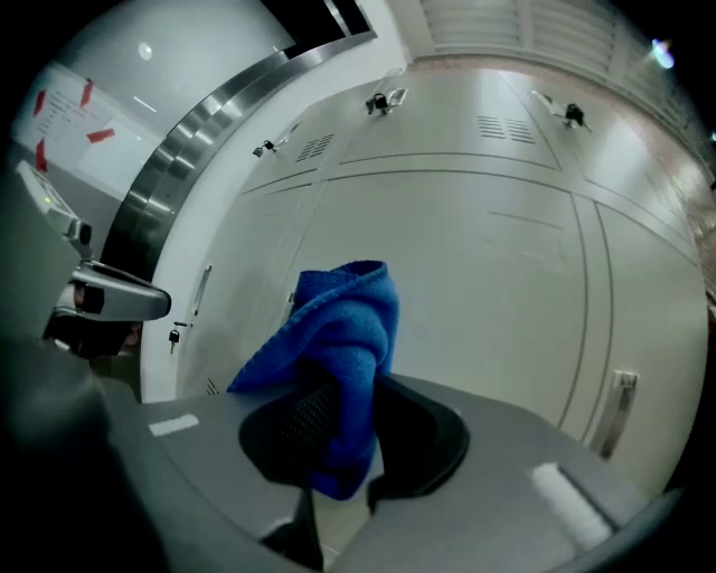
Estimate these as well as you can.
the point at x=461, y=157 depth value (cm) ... 13.6
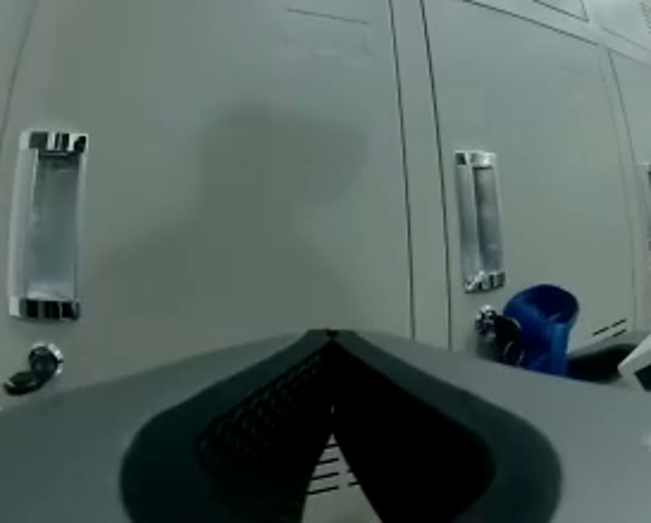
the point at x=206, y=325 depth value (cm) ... 20.6
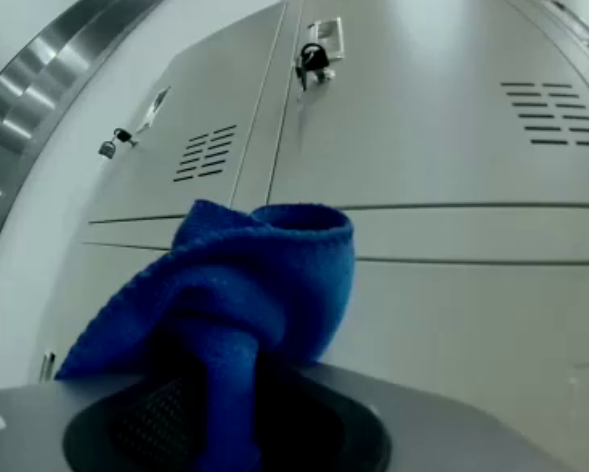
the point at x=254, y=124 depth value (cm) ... 21.7
